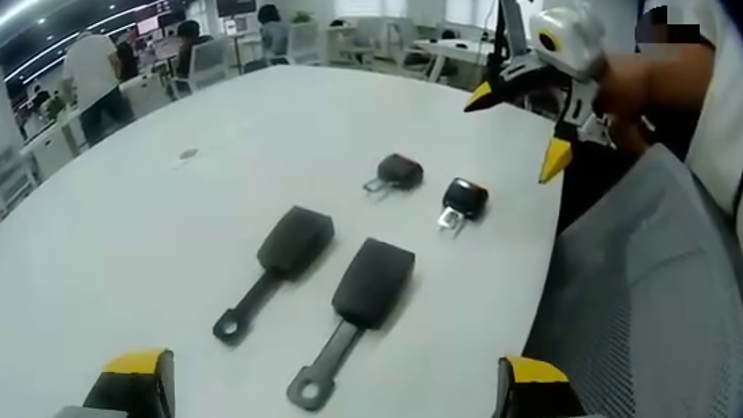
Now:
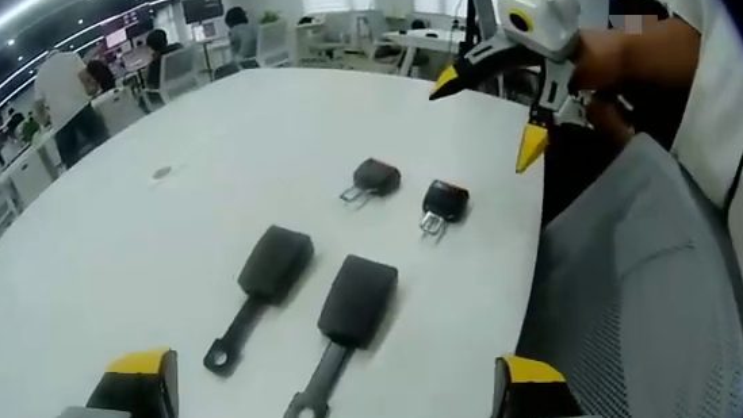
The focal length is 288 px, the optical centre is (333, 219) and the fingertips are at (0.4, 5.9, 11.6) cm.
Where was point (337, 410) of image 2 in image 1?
[342, 387]
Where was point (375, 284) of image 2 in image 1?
[392, 268]
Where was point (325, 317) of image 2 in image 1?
[339, 295]
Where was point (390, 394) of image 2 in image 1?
[397, 377]
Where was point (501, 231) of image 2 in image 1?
[518, 232]
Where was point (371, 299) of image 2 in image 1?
[387, 282]
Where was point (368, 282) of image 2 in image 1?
[385, 265]
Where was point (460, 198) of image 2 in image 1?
[480, 196]
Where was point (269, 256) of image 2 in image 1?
[290, 234]
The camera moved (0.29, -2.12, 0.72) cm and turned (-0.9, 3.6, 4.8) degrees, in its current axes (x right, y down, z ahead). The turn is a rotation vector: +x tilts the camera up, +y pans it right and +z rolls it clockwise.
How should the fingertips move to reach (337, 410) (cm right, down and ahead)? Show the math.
Match in image 1: (342, 387)
Lens distortion: too large to triangulate
Estimated depth ≈ 18.2 cm
Right of the camera ≈ 0.3 cm
Down from the camera ≈ 14.4 cm
From the fingertips = (right, down, depth) − fingertips = (0.3, 14.4, 18.2) − (0.4, 5.9, 11.6) = (-0.1, 8.5, 6.6) cm
Between the fingers? no
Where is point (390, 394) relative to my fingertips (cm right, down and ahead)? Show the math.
Match in image 1: (397, 377)
Lens distortion: too large to triangulate
Estimated depth ≈ 18.8 cm
Right of the camera ≈ 4.4 cm
Down from the camera ≈ 13.4 cm
From the fingertips = (right, down, depth) − fingertips = (4.4, 13.4, 18.8) − (0.4, 5.9, 11.6) = (4.0, 7.5, 7.2) cm
Between the fingers? no
